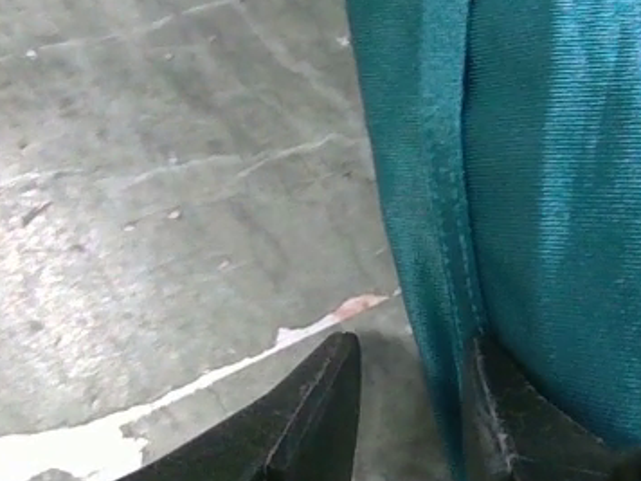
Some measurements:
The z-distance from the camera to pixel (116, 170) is 16.0 cm.
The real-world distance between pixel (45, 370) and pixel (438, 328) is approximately 7.7 cm.
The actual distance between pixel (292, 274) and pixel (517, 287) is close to 5.0 cm.
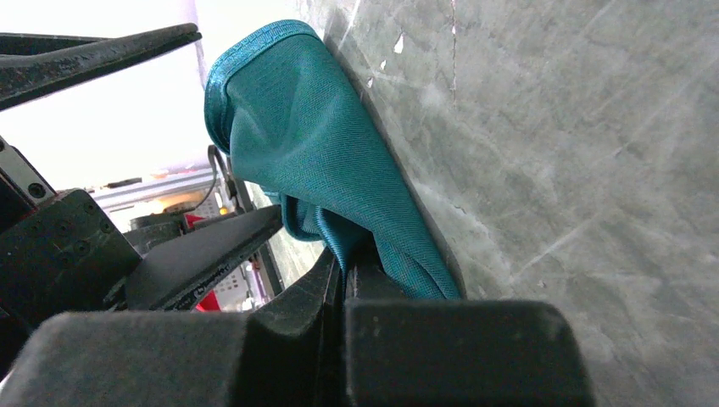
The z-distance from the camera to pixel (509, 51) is 7.0 cm.
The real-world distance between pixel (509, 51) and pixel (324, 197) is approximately 6.1 cm.
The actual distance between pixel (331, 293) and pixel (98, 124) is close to 64.5 cm.
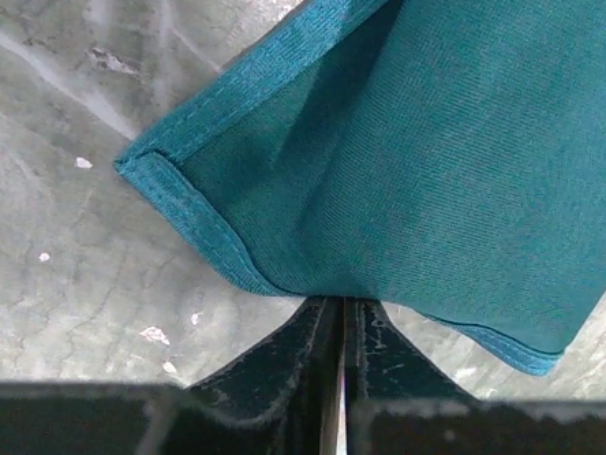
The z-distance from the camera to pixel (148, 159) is 11.2 cm.
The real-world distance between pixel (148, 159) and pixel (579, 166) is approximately 8.7 cm.
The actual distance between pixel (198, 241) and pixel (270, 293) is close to 2.2 cm.
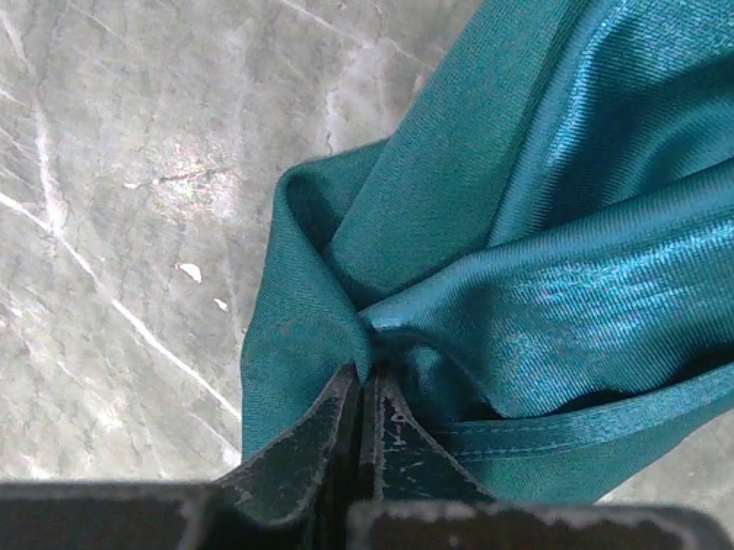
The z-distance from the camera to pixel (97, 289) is 16.2 cm.
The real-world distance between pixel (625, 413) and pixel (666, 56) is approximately 6.4 cm.
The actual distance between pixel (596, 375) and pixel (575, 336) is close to 1.0 cm.
